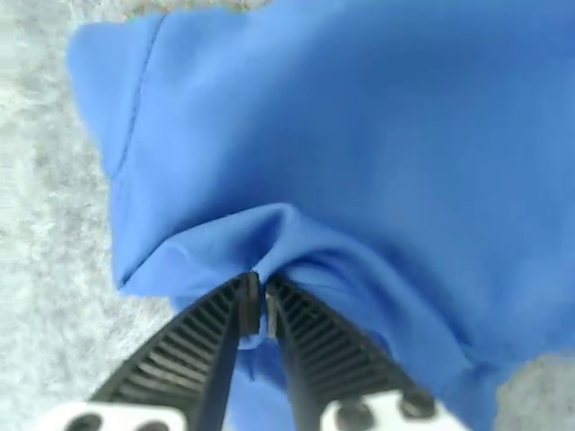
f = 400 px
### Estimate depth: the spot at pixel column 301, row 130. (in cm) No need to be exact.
14 centimeters

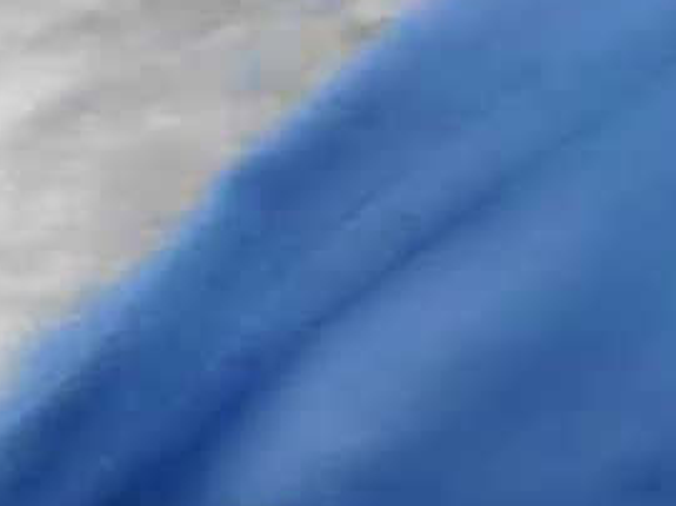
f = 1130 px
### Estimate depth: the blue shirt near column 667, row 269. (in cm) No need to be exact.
14 centimeters

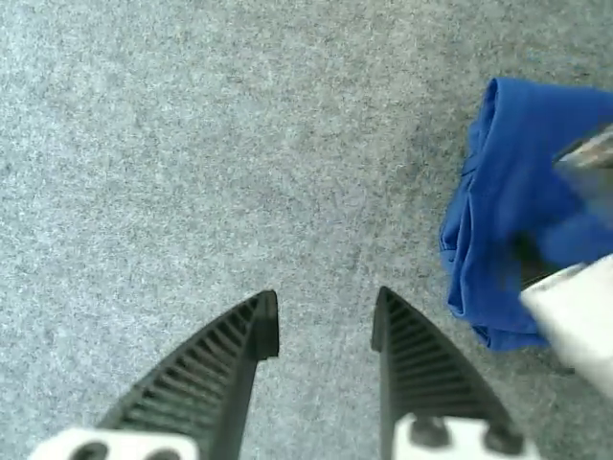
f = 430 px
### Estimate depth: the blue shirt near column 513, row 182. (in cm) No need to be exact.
23 centimeters

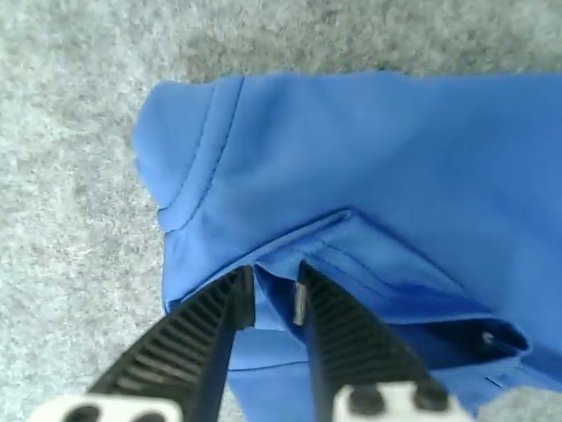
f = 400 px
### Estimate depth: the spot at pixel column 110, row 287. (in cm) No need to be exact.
17 centimeters

